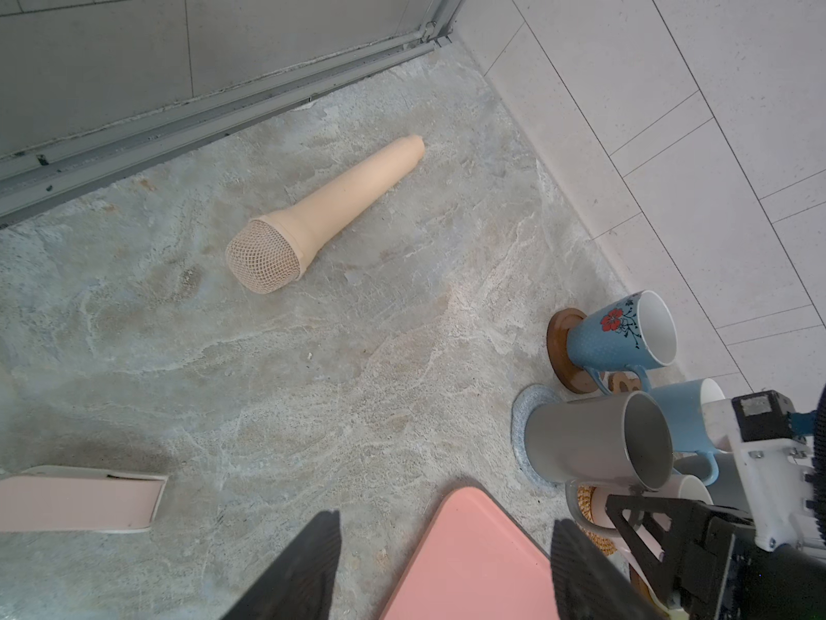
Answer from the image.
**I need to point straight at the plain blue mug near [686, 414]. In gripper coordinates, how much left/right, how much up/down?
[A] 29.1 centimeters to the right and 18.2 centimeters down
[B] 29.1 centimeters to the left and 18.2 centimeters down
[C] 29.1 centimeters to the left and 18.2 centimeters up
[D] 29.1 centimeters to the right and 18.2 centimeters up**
[A]

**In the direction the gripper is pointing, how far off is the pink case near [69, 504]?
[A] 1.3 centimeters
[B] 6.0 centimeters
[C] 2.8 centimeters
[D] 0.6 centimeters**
[B]

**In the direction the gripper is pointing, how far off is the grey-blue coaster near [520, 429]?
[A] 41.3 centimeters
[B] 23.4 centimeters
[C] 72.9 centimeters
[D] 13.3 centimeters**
[B]

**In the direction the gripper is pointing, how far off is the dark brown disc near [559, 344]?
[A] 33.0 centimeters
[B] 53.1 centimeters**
[A]

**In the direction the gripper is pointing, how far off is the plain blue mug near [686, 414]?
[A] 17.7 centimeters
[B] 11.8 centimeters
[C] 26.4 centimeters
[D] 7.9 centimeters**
[C]

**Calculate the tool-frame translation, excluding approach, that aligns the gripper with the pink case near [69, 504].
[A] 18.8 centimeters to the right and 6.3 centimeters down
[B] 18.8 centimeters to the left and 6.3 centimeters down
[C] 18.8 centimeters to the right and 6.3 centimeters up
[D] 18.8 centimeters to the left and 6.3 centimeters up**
[B]

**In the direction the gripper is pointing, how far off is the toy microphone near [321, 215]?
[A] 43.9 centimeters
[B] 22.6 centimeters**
[B]

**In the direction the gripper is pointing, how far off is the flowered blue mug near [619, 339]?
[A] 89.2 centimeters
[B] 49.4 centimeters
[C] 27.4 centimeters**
[C]

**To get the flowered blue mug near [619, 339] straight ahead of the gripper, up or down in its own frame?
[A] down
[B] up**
[A]

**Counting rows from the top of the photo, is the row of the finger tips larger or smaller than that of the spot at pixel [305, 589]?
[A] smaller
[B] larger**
[A]

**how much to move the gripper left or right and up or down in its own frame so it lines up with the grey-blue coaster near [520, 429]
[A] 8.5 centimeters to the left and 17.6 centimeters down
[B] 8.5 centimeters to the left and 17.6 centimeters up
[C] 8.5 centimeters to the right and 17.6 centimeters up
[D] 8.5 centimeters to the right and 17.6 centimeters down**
[D]

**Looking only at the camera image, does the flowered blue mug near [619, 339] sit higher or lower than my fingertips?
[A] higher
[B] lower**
[A]

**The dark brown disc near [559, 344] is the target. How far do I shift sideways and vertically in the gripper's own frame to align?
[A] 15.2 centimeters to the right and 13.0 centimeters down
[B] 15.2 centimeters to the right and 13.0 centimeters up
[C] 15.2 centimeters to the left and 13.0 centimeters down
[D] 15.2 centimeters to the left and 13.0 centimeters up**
[A]

